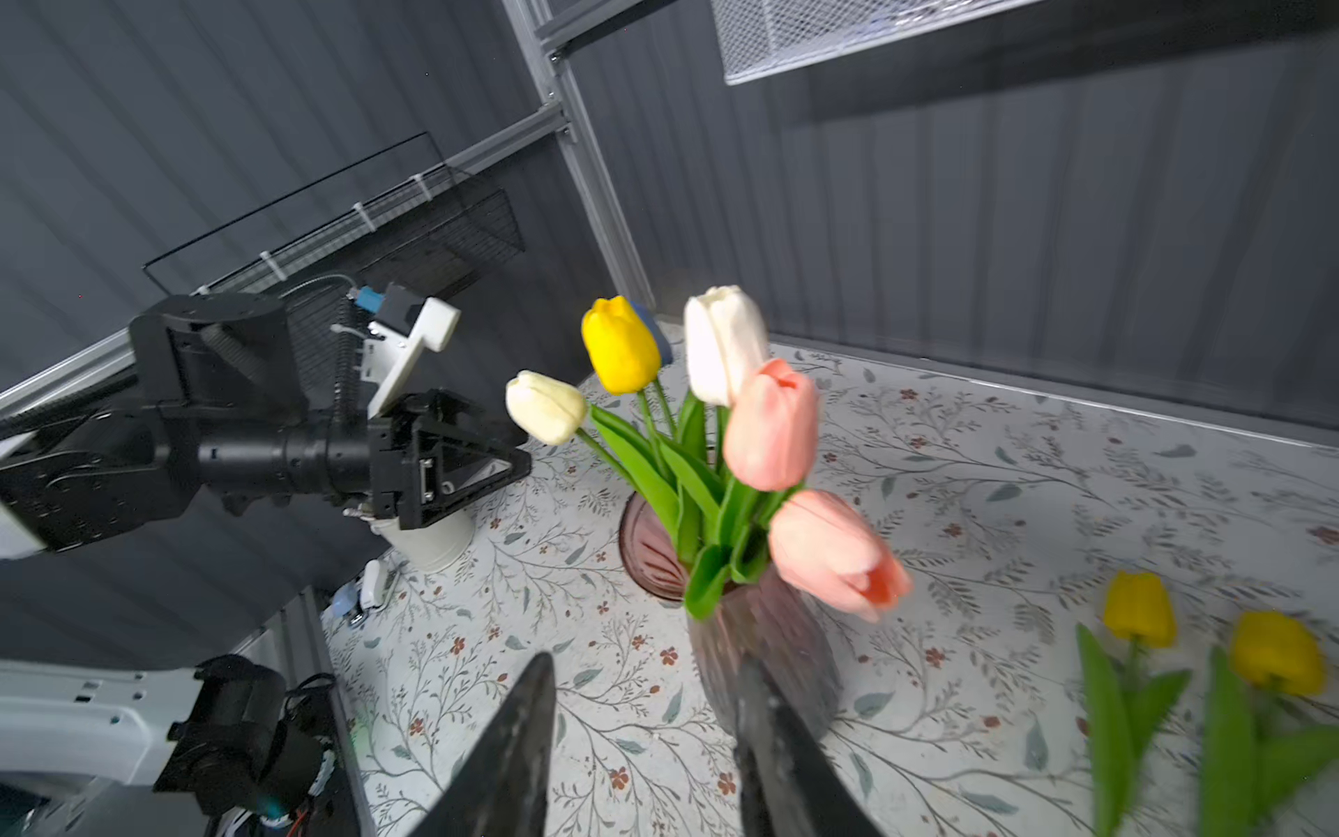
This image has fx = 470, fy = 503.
Moving the yellow flower near [1141, 617] over to the orange-tinged tulip near [774, 420] requires a horizontal shift in the frame to the left.
Carrying the white tulip near [722, 318] to the yellow flower near [1141, 617] means a horizontal move to the right in the frame.
Pushing the yellow flower near [1141, 617] to the orange-tinged tulip near [774, 420] moves it, in depth from the camera, closer
The yellow flower near [1141, 617] is the target; the vertical direction the orange-tinged tulip near [774, 420] needs to travel in the image is down.
the yellow flower near [1141, 617] is the destination; in depth from the camera, the white tulip near [722, 318] goes farther
